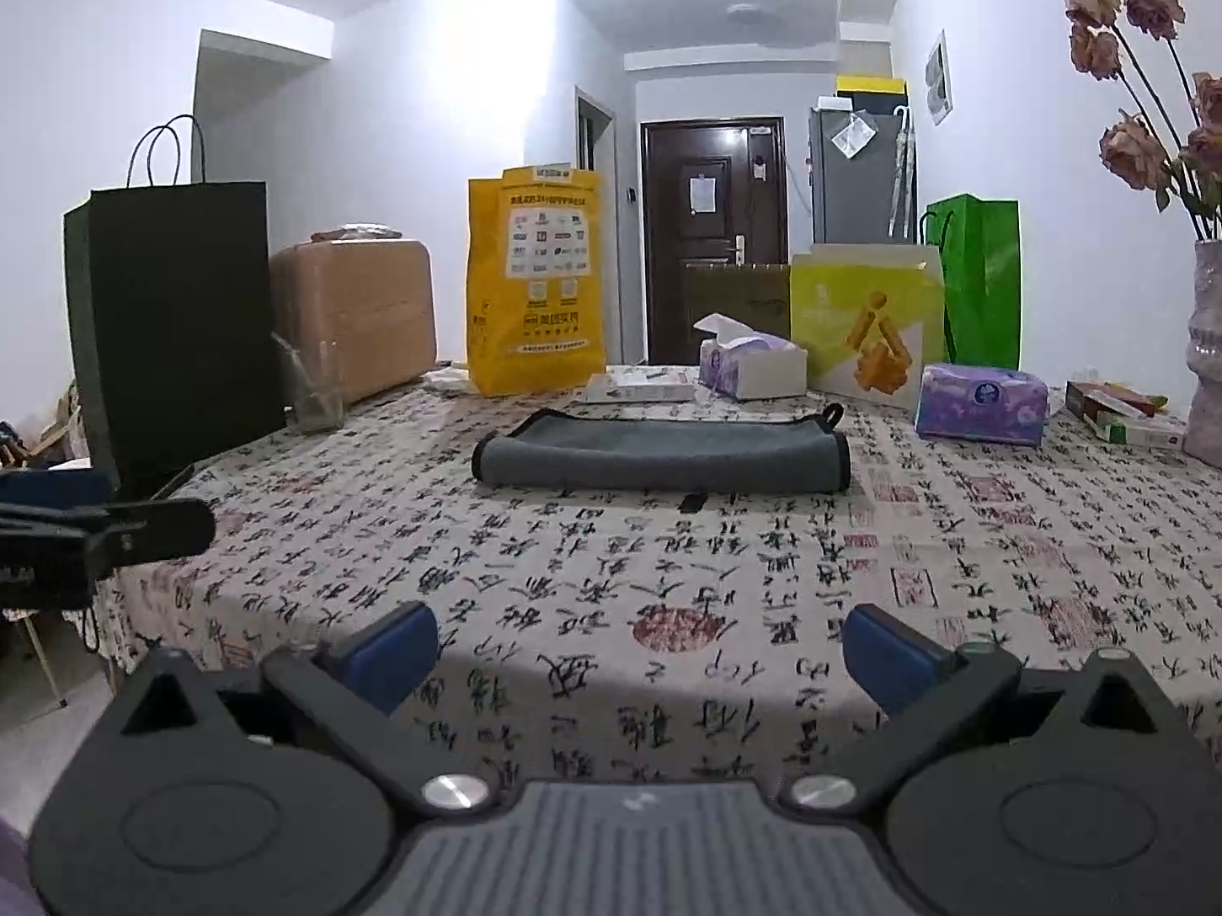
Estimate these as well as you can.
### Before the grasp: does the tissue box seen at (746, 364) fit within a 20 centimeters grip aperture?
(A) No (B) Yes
B

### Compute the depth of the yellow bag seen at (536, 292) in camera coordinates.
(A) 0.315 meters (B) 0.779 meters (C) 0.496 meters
B

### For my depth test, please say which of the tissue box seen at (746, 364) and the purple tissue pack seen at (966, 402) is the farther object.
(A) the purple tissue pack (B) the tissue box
B

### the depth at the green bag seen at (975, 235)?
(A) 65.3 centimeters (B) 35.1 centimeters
A

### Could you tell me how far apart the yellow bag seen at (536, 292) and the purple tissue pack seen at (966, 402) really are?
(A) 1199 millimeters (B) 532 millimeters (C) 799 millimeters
B

